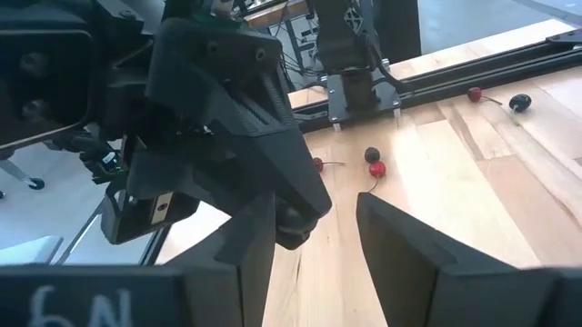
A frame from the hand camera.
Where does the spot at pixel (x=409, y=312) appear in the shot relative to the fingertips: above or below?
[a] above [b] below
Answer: [b] below
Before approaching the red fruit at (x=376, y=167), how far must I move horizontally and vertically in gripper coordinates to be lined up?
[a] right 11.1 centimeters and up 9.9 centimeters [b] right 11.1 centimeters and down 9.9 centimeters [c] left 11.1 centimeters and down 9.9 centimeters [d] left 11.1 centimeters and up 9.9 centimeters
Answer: [b] right 11.1 centimeters and down 9.9 centimeters
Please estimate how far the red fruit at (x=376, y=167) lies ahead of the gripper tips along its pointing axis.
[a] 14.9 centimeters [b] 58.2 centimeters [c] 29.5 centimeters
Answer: [c] 29.5 centimeters
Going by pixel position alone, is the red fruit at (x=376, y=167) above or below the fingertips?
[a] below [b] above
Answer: [b] above
